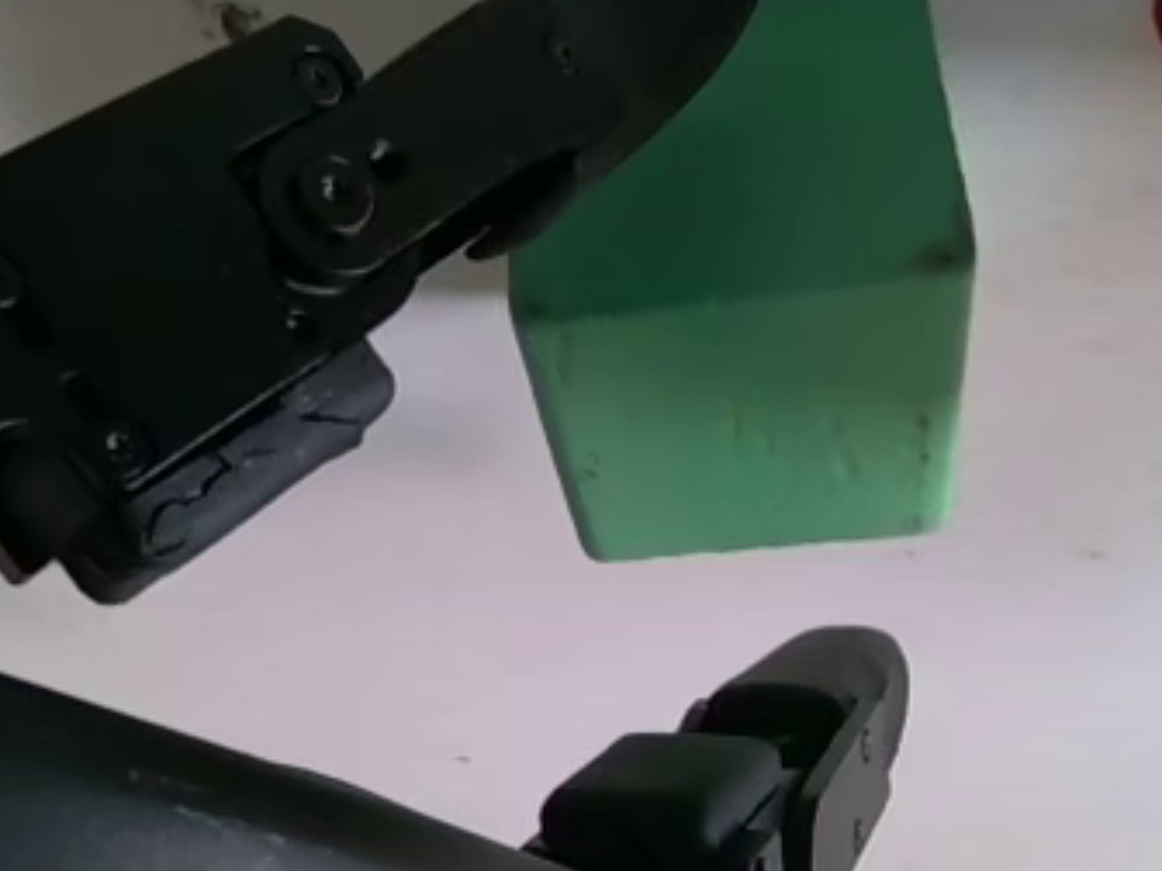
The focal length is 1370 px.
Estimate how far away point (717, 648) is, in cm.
28.7
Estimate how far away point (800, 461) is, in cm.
16.4
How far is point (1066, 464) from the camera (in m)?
0.229
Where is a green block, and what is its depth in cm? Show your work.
Pixel: (741, 323)
Edge pixels: (512, 306), (970, 241)
Span in the image = √((970 - 512)² + (306 - 241)²) = 463 px
Real span ≈ 4.9 cm
Depth = focal length × real span / span in the image = 1370 × 4.9 / 463 = 14.5 cm
